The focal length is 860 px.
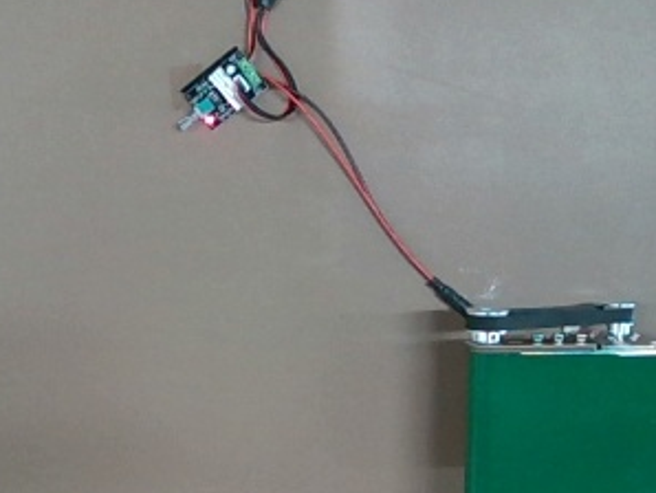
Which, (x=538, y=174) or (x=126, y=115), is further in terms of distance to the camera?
(x=538, y=174)

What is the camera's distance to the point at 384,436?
0.633 meters

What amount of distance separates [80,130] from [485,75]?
11.30 inches

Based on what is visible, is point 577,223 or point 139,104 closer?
point 139,104

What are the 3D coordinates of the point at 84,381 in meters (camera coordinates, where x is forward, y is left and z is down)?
(0.602, 0.177, 0.099)

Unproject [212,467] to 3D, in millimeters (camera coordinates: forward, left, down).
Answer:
(619, 86, 164)

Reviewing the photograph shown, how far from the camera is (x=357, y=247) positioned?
62.1 cm

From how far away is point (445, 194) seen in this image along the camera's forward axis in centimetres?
62.5

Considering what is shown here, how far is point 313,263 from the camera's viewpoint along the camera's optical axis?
0.618 m

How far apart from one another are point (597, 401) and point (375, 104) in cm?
25.0

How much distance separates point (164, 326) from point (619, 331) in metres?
0.317

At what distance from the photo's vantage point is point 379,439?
2.077 feet

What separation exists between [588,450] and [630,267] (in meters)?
0.144

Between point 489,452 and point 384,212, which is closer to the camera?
point 489,452

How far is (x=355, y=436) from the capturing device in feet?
2.069

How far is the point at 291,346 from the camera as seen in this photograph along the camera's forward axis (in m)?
0.620

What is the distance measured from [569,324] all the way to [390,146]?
0.564ft

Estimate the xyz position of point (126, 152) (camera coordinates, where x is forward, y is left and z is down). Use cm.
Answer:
(59.5, 14.3, -6.6)

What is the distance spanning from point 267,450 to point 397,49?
0.990 ft

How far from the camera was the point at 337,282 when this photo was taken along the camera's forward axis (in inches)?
24.44

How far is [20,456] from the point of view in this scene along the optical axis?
1.969 ft
